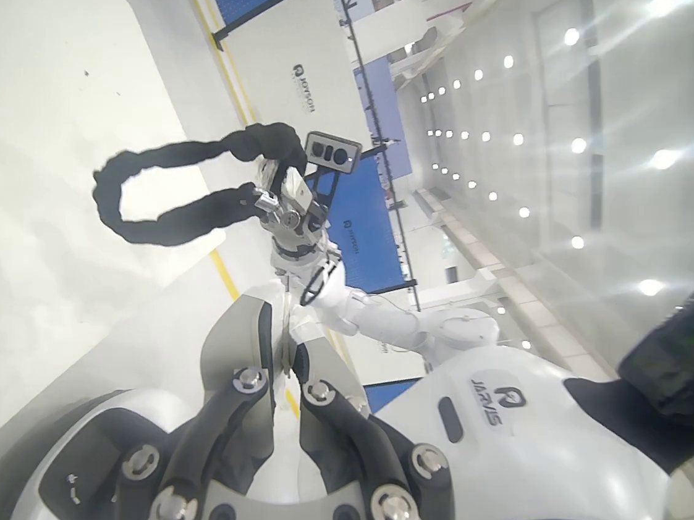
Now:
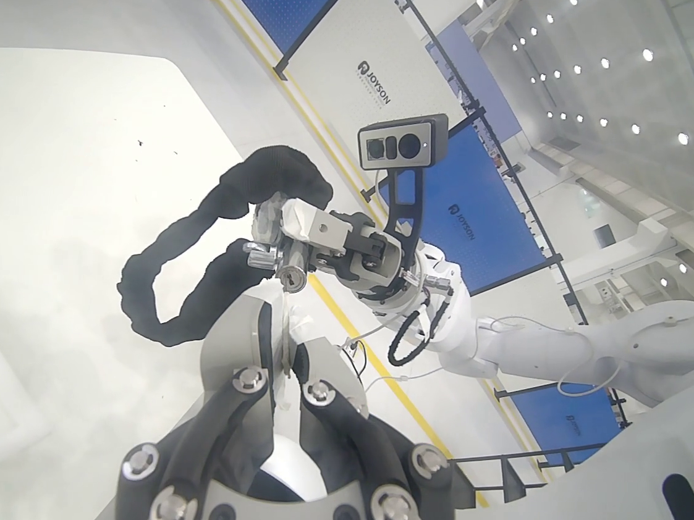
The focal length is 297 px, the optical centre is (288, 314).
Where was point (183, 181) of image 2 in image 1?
[121, 123]
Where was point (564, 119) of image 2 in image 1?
[444, 173]
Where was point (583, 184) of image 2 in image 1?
[445, 231]
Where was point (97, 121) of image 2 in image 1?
[48, 39]
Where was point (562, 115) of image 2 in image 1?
[444, 170]
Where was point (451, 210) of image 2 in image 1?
[345, 224]
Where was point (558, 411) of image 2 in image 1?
hidden
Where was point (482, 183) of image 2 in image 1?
[373, 207]
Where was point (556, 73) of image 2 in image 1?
[449, 133]
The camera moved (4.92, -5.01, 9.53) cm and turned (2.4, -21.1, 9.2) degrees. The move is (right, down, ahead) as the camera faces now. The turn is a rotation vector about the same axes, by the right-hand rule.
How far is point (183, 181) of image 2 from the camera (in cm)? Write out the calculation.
Same point in image 1: (121, 123)
Lens distortion: too large to triangulate
Depth ≈ 56.6 cm
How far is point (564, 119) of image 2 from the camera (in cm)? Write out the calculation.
Same point in image 1: (444, 173)
Lens distortion: too large to triangulate
Depth ≈ 392.7 cm
